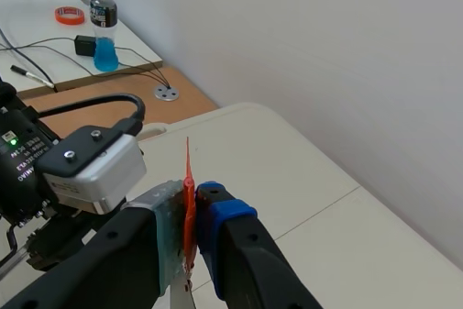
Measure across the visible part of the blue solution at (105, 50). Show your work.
Actual size ~ 9.3 cm
Endpoints: (105, 38), (105, 71)
Apparent size = 71 - 38 = 33 px
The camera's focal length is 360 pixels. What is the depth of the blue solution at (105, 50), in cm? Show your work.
Distance from the camera = focal length * actual size / apparent size = 360 * 9.3 / 33 = 101.5 cm
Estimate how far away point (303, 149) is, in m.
0.651
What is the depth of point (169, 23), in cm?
109.8
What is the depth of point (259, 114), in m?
0.698
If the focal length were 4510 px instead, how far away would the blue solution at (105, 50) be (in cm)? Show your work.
Distance from the camera = focal length * actual size / apparent size = 4510 * 9.3 / 33 = 1271.0 cm
